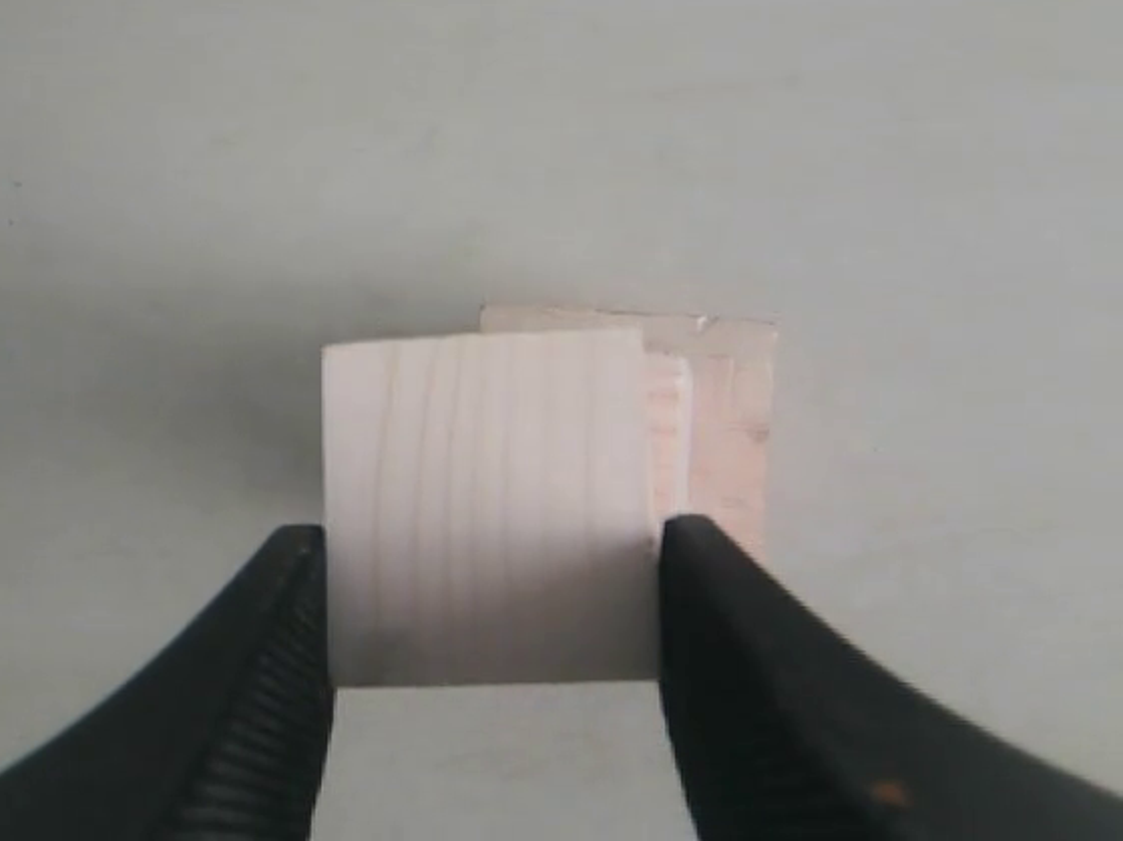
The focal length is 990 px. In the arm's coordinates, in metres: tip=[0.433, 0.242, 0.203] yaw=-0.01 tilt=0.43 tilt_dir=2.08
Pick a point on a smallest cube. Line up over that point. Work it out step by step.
Smallest cube: at (481, 460)
Going straight down, the gripper lands at: (490, 597)
Offset right in the picture ~ -0.001 m
Offset up in the picture ~ 0.018 m
Picture right, in the arm's axes = (cos(yaw), sin(yaw)) = (cos(-0.01), sin(-0.01)) = (1.000, -0.010)
Picture up, in the arm's axes = (-sin(yaw), cos(yaw)) = (0.010, 1.000)
Move = offset right * picture right + offset up * picture up = -0.001 * (1.000, -0.010) + 0.018 * (0.010, 1.000) = (-0.001, 0.018) m
Target = tip + move = (0.433, 0.242) + (-0.001, 0.018) = (0.432, 0.260) m
Length of the move = sqrt((-0.001)**2 + 0.018**2) = 0.018 m
Lined up before moving (within 0.02 m)? 0.018 < 0.02, so yes
